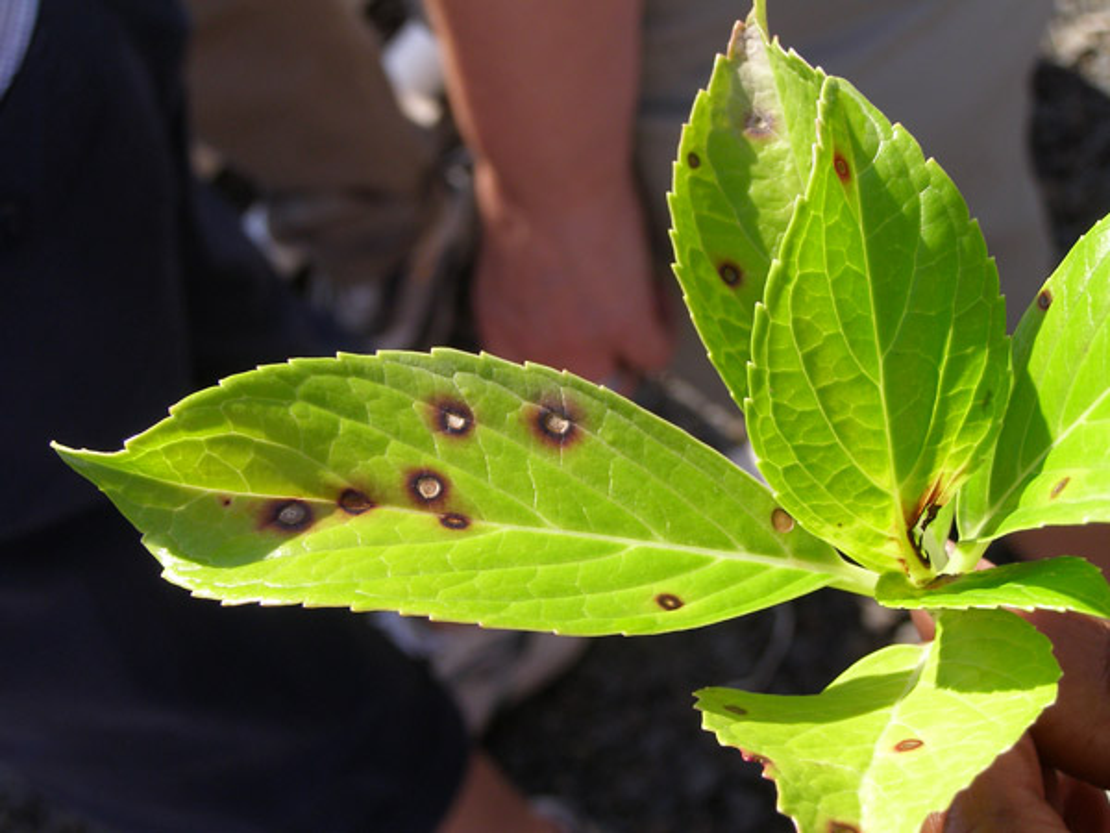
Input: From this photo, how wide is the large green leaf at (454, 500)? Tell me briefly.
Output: That'd be about 4.1 centimetres.
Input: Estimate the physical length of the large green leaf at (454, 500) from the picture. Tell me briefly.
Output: 12.5 centimetres end to end.
